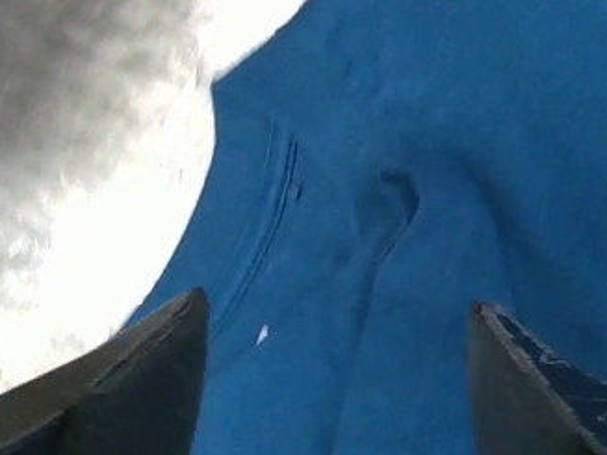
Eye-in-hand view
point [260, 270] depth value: 0.24 m
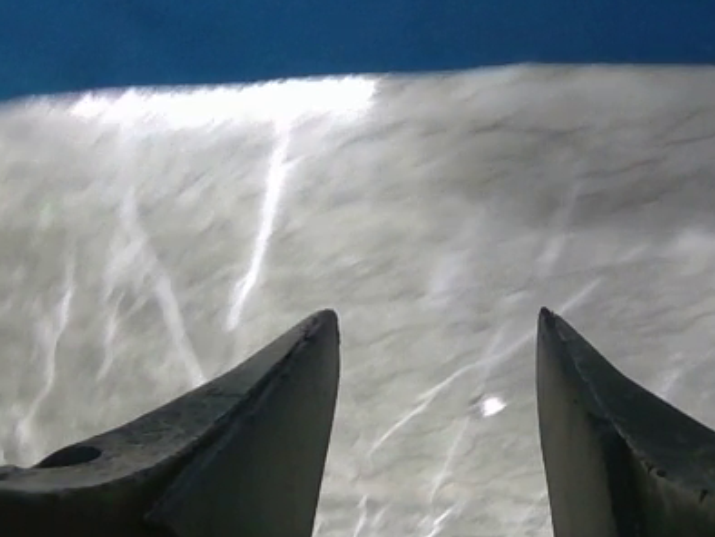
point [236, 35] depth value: 0.17 m
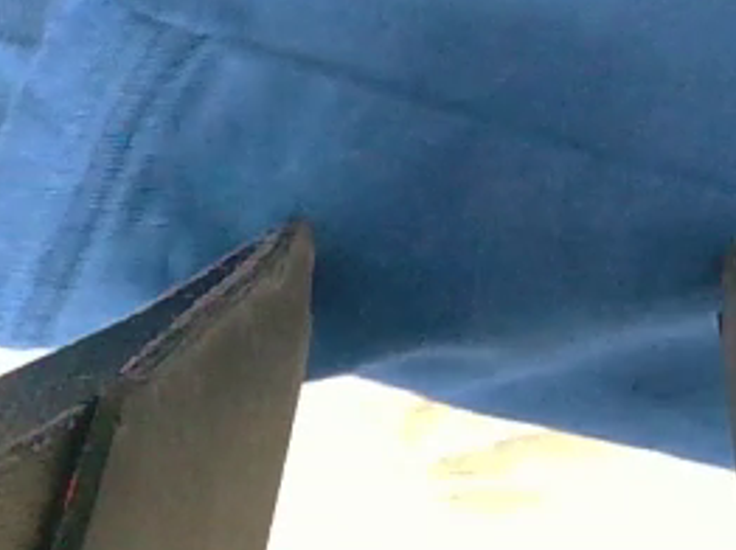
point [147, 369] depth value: 0.10 m
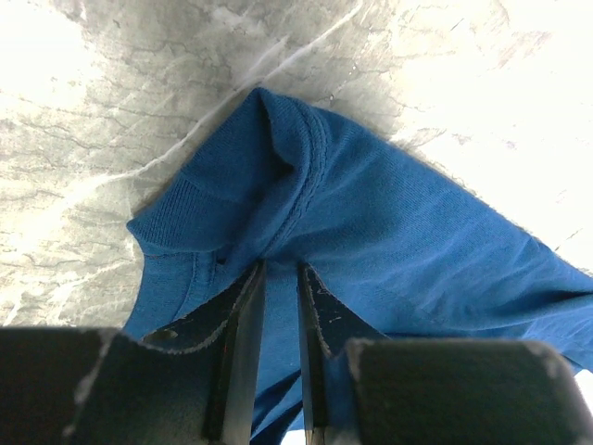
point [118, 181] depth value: 0.11 m
